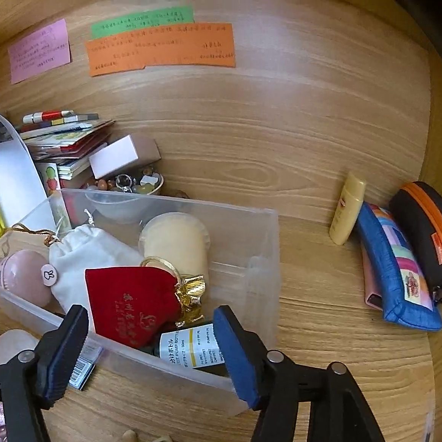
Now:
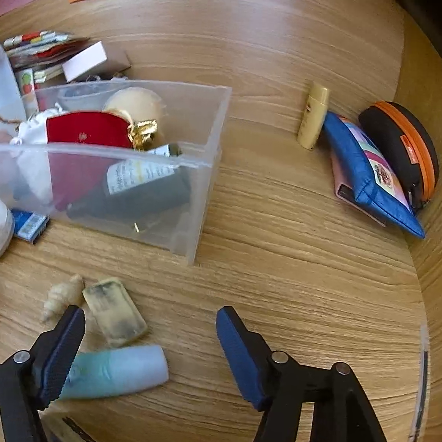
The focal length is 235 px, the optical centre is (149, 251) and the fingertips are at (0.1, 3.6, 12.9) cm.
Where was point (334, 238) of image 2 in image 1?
[360, 359]
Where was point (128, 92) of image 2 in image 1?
[168, 221]
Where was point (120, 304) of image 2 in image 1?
out of view
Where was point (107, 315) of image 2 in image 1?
out of view
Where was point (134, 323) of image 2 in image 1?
out of view
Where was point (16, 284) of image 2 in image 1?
[69, 428]
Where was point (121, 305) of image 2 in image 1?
out of view
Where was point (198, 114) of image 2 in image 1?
[241, 239]
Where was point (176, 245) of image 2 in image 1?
[219, 401]
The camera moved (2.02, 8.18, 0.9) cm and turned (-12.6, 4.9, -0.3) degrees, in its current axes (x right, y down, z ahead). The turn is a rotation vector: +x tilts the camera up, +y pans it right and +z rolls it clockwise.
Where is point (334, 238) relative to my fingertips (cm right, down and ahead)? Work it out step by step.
Match in image 1: (360, 359)
Lens distortion: too large to triangulate
Depth by eye ~ 16.4 cm
Right of the camera ~ 16.9 cm
Down from the camera ~ -1.2 cm
From the fingertips = (right, down, depth) - fingertips = (16.9, -1.2, 16.4) - (0.1, 3.6, 12.9) = (16.8, -4.8, 3.5) cm
Would the fingertips close on that exact spot? no
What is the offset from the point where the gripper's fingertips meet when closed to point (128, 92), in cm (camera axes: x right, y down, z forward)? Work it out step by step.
Match in image 1: (168, 221)
Lens distortion: too large to triangulate
Depth by eye ~ 18.8 cm
Right of the camera ~ -2.0 cm
Down from the camera ~ -15.4 cm
From the fingertips = (right, down, depth) - fingertips = (-2.0, -15.4, 18.8) - (0.1, 3.6, 12.9) = (-2.1, -19.0, 5.9) cm
Would the fingertips close on that exact spot? no
